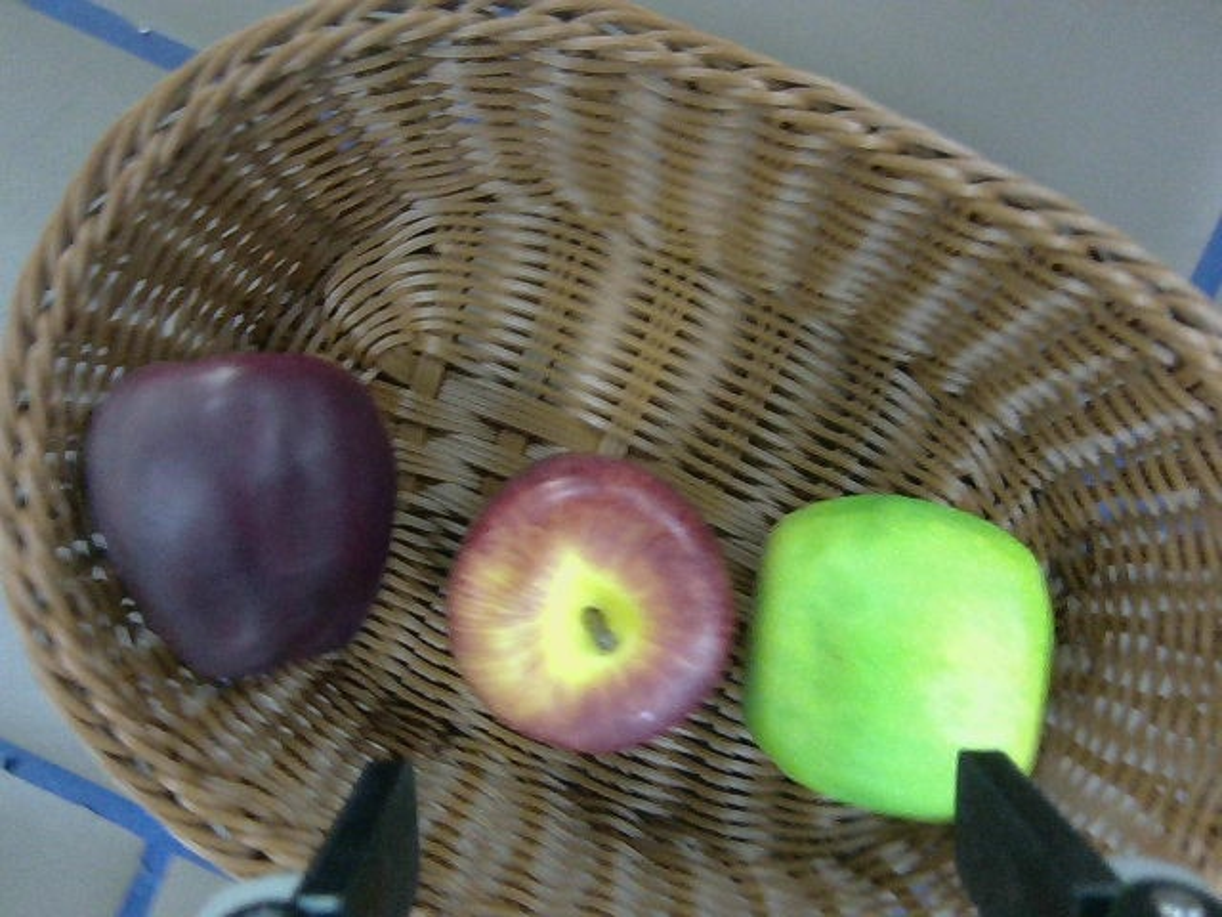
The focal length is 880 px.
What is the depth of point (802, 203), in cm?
23.9
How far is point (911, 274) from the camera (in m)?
0.244
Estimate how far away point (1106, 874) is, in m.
0.111
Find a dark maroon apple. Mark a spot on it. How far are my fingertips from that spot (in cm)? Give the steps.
Where the fingertips would meet: pixel (682, 784), depth ≈ 16.0 cm
Dark maroon apple: pixel (239, 469), depth ≈ 20.7 cm
Forward = object depth - fingertip depth = 20.7 - 16.0 = 4.7 cm
Right of the fingertips ≈ -10.1 cm
Down from the fingertips ≈ -5.6 cm
Straight-line distance = √(forward² + right² + down²) = √(4.7² + (-10.1)² + (-5.6)²) = 12.5 cm
